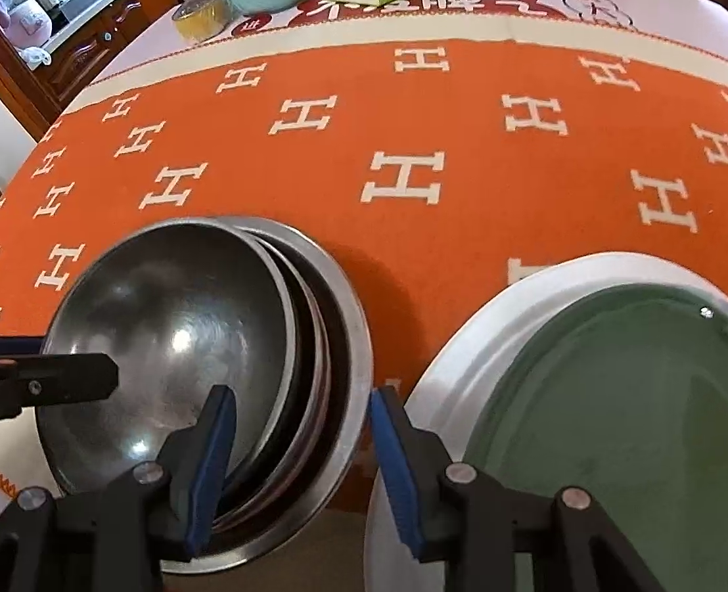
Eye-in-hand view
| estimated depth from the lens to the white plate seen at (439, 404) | 149 millimetres |
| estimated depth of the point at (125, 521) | 54 millimetres |
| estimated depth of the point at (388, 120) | 263 millimetres |
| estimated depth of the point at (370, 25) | 352 millimetres |
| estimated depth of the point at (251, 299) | 139 millimetres |
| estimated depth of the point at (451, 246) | 204 millimetres |
